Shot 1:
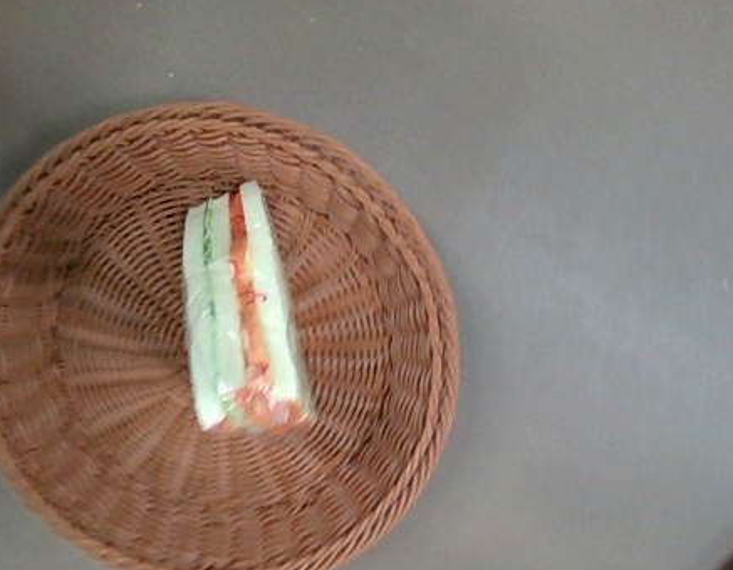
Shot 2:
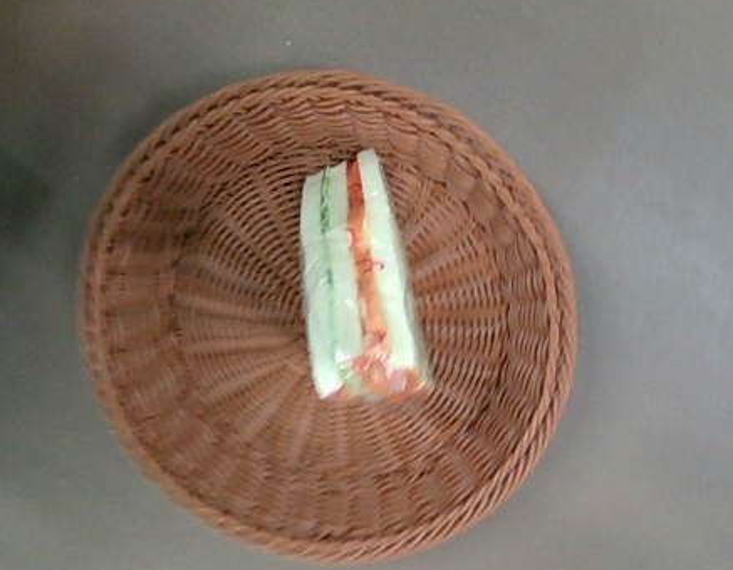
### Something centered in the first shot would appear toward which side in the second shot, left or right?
right

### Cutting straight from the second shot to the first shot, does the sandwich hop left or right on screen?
left

